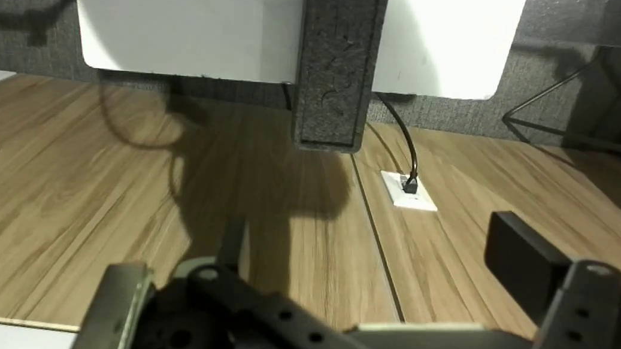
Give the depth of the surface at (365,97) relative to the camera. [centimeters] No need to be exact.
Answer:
About 29 cm.
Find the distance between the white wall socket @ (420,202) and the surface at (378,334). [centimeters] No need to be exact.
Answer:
About 80 cm.
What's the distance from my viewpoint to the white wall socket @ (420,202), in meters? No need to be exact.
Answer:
About 0.87 m.
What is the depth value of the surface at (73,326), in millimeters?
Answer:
About 457 mm.
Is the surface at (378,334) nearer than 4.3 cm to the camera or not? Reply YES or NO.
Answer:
NO.
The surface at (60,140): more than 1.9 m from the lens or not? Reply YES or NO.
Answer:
NO.
